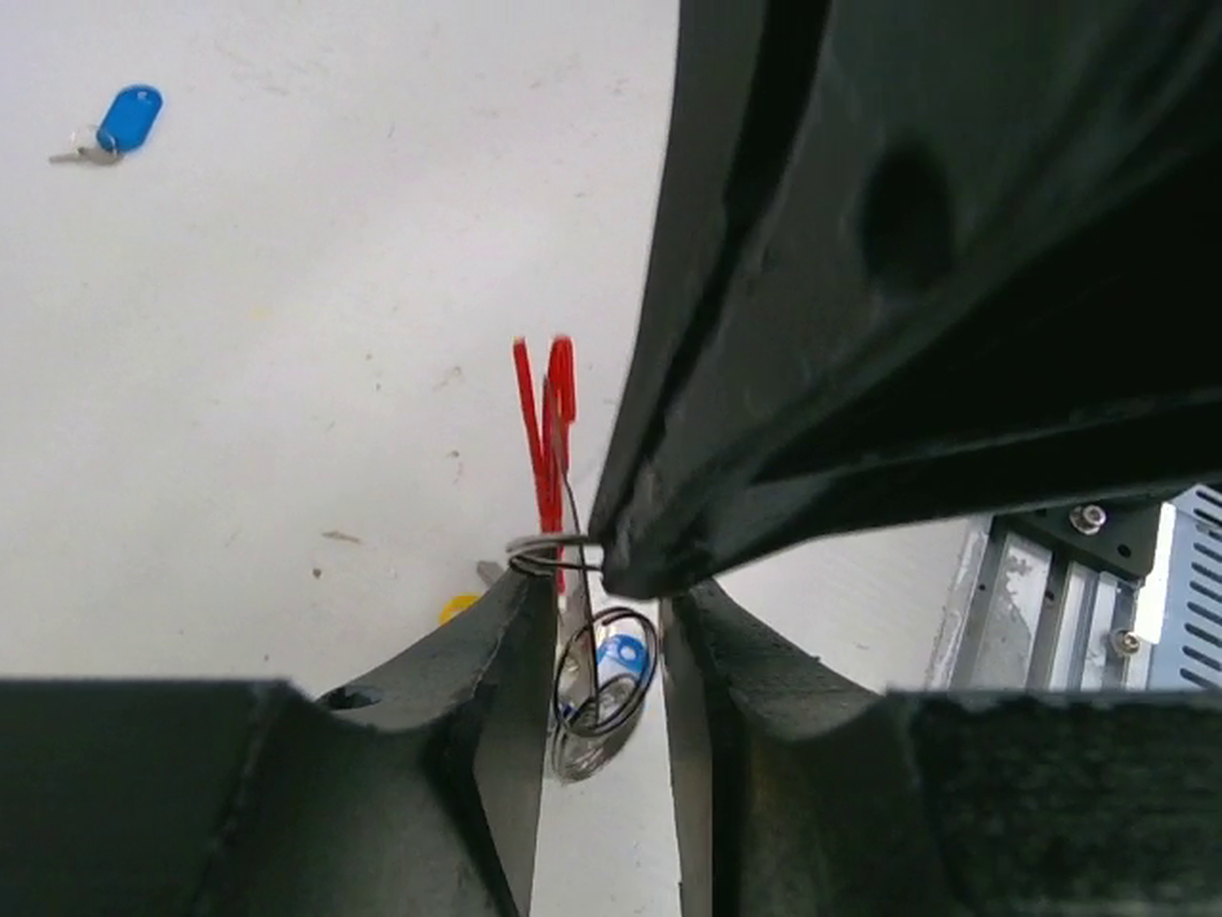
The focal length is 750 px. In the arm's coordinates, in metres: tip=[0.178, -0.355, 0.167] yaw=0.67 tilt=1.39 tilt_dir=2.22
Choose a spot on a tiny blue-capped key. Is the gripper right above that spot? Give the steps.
Tiny blue-capped key: at (128, 119)
Spot straight below the gripper: (563, 707)
Offset right in the picture ~ -0.233 m
Offset up in the picture ~ 0.275 m
Picture right, in the arm's axes = (cos(yaw), sin(yaw)) = (cos(0.67), sin(0.67)) = (0.784, 0.621)
Picture up, in the arm's axes = (-sin(yaw), cos(yaw)) = (-0.621, 0.784)
Move = offset right * picture right + offset up * picture up = -0.233 * (0.784, 0.621) + 0.275 * (-0.621, 0.784) = (-0.353, 0.071) m
New position = tip + move = (0.178, -0.355) + (-0.353, 0.071) = (-0.175, -0.284) m
Length of the move = sqrt((-0.353)**2 + 0.071**2) = 0.360 m
Lined up (within 0.02 m)? 0.360 >= 0.02, so no
